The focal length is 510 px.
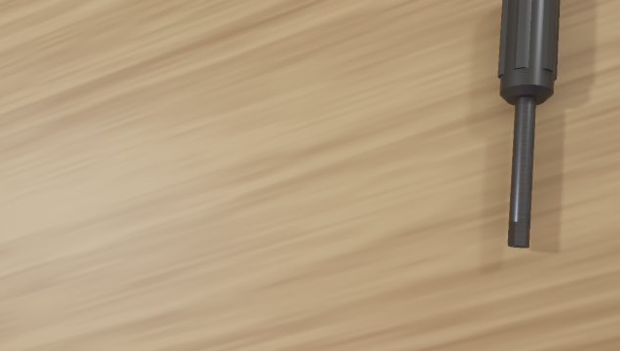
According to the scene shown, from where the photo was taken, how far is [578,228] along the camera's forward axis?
0.677 ft

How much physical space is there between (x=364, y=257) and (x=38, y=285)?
0.170 metres

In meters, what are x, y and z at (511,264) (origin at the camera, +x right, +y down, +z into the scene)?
(0.085, 0.038, 0.210)

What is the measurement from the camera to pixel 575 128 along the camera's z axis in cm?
21.5

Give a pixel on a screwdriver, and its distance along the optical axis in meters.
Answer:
[527,80], 0.202 meters

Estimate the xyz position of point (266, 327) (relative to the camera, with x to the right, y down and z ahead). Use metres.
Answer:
(-0.020, 0.070, 0.231)

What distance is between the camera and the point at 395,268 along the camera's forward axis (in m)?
0.222

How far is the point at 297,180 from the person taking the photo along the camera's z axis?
0.791ft

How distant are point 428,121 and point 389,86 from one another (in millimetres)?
25

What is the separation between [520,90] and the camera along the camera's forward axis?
204 millimetres

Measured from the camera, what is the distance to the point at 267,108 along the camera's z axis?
0.253 metres

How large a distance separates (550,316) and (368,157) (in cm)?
10.3

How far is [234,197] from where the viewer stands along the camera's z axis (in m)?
0.247

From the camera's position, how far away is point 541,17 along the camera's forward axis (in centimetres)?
20.6
